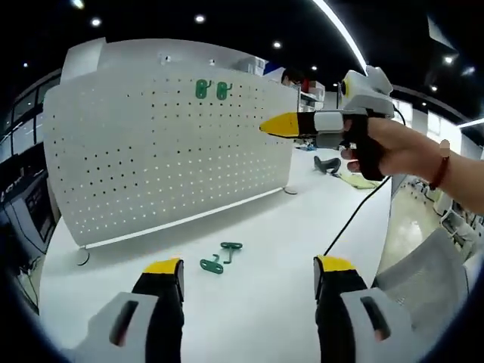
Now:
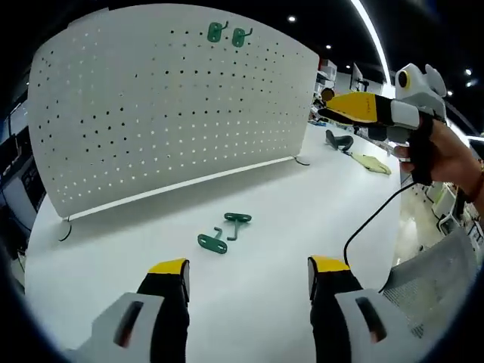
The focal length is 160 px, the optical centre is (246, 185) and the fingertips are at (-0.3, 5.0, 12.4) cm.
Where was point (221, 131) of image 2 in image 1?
[214, 165]
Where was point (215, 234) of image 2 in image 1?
[214, 259]
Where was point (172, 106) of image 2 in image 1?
[171, 145]
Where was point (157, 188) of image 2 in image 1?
[163, 224]
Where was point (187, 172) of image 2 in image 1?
[188, 207]
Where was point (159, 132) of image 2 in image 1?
[161, 167]
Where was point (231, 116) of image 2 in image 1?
[222, 152]
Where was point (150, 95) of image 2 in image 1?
[149, 138]
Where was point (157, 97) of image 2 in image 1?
[156, 139]
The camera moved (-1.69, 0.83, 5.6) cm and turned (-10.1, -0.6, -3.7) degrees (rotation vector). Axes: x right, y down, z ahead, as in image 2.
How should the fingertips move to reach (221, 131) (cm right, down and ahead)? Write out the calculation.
In image 1: (214, 165)
Lens distortion: too large to triangulate
Estimated depth ~ 31.6 cm
Right of the camera ~ -5.1 cm
Down from the camera ~ -11.0 cm
Offset = (right, down, depth) - fingertips = (-5.1, -11.0, 31.6) - (-0.3, 5.0, 12.4) = (-4.8, -16.0, 19.2) cm
Would closing now pinch that exact spot? no
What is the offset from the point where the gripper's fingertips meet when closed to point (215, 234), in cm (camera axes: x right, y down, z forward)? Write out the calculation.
In image 1: (214, 259)
Lens distortion: small
Without the rotation = (214, 259) rotated by (10.1, 0.6, 3.7) degrees = (214, 225)
Disparity in y = 225 - 234 = -9 px, too small to triangulate
Estimated depth ~ 23.7 cm
Right of the camera ~ -4.7 cm
Down from the camera ~ 7.7 cm
Offset = (right, down, depth) - fingertips = (-4.7, 7.7, 23.7) - (-0.3, 5.0, 12.4) = (-4.4, 2.7, 11.3) cm
Would closing now pinch that exact spot? no
